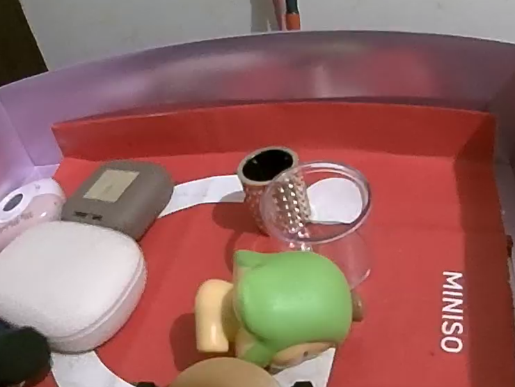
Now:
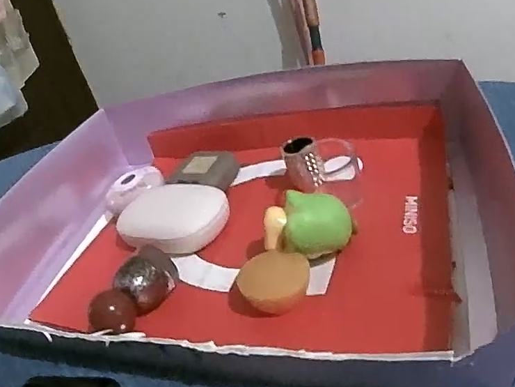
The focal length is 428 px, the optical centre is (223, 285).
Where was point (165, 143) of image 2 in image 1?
[78, 139]
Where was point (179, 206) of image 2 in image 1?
[71, 266]
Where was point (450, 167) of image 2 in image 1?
[505, 211]
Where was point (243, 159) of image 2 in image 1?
[182, 171]
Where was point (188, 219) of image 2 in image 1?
[83, 290]
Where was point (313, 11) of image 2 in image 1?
out of view
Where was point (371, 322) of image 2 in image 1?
out of view
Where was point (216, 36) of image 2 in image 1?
out of view
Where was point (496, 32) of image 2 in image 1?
[493, 9]
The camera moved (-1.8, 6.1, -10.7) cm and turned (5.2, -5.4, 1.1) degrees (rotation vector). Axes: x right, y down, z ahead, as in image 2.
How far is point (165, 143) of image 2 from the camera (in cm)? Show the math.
In image 1: (78, 139)
Lens distortion: too large to triangulate
Estimated depth ≈ 37.2 cm
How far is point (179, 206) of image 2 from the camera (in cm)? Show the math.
In image 1: (71, 266)
Lens distortion: too large to triangulate
Estimated depth ≈ 27.7 cm
